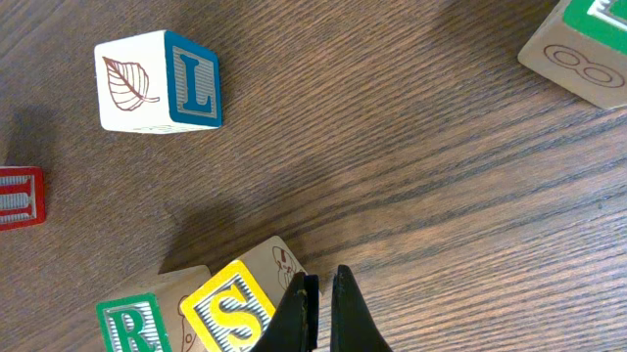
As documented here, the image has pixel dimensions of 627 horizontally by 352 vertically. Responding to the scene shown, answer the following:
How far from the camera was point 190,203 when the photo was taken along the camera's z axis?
14.0cm

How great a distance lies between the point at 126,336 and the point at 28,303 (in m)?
0.115

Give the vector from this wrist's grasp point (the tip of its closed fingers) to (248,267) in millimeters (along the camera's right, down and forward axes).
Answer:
(-20, -5, 5)

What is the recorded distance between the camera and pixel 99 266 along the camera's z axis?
0.159 meters

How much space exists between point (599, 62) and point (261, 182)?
10.8cm

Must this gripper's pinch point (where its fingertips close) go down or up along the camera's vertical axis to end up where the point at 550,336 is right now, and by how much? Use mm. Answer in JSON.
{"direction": "down", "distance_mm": 18}

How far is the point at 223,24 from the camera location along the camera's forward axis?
0.427 feet

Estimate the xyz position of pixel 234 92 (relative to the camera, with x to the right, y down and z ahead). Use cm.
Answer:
(-3.3, -3.5, 13.0)

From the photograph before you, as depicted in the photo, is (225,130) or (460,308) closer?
(460,308)

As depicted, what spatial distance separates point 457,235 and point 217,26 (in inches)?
4.84

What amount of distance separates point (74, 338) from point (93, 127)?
0.371 ft

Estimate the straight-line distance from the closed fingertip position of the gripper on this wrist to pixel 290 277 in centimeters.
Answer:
1.9

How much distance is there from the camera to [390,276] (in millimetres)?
115

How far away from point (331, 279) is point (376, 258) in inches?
0.77

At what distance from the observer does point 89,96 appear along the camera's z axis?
0.509ft

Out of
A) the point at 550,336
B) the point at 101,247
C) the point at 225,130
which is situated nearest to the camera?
the point at 550,336

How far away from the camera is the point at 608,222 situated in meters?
0.095

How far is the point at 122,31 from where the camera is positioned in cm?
14.7

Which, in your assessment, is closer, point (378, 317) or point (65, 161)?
point (378, 317)

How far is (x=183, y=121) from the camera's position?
109mm

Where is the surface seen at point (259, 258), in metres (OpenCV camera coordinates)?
(-0.018, 0.027, 0.106)

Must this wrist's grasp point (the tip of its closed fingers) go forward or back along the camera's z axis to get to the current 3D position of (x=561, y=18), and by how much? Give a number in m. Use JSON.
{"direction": "back", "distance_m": 0.025}

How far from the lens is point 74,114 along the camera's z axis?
0.159 meters

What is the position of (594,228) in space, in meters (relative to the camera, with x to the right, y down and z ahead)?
(0.085, 0.016, 0.096)

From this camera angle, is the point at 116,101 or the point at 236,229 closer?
the point at 116,101

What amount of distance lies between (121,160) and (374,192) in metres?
0.120

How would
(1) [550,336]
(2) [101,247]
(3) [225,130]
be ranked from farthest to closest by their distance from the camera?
(2) [101,247] → (3) [225,130] → (1) [550,336]
